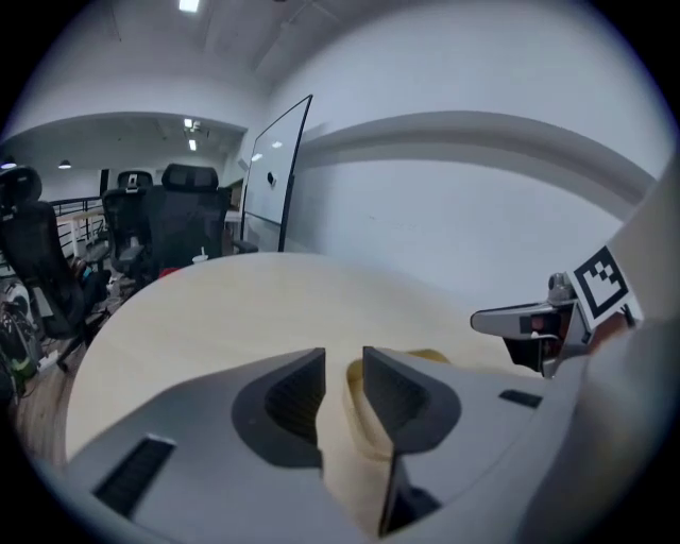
The distance from the standing whiteboard at (272, 176) to the spot at (451, 164) is 114.4 cm.
The distance from the spot at (205, 247) to the spot at (353, 300) is 97.5 cm.
The distance from the spot at (242, 290) to the spot at (370, 321) is 31.3 cm.
